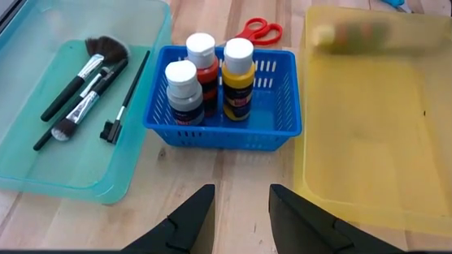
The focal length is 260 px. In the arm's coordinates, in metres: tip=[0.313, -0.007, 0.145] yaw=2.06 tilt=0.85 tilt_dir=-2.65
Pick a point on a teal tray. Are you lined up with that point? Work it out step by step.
Teal tray: at (6, 163)
Where the gripper would land if lowered vertically: (231, 250)
Error right in the image: about -0.255 m
Error up in the image: about 0.092 m
Image right, in the arm's axes = (cos(yaw), sin(yaw)) = (cos(2.06), sin(2.06)) = (-0.470, 0.883)
Image up, in the arm's axes = (-sin(yaw), cos(yaw)) = (-0.883, -0.470)
Move = error right * image right + error up * image up = -0.255 * (-0.470, 0.883) + 0.092 * (-0.883, -0.470) = (0.039, -0.268) m
Target = tip + move = (0.313, -0.007) + (0.039, -0.268) = (0.352, -0.275) m
Distance to move = sqrt(0.039^2 + (-0.268)^2) = 0.271 m
Lined up (within 0.02 m)? 0.271 >= 0.02, so no
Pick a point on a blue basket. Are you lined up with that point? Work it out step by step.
Blue basket: at (278, 122)
Where the gripper would land if lowered vertically: (231, 250)
Error right in the image: about 0.057 m
Error up in the image: about 0.141 m
Image right, in the arm's axes = (cos(yaw), sin(yaw)) = (cos(2.06), sin(2.06)) = (-0.470, 0.883)
Image up, in the arm's axes = (-sin(yaw), cos(yaw)) = (-0.883, -0.470)
Move = error right * image right + error up * image up = 0.057 * (-0.470, 0.883) + 0.141 * (-0.883, -0.470) = (-0.151, -0.016) m
Target = tip + move = (0.313, -0.007) + (-0.151, -0.016) = (0.162, -0.023) m
Distance to move = sqrt((-0.151)^2 + (-0.016)^2) = 0.152 m
Lined up (within 0.02 m)? 0.152 >= 0.02, so no
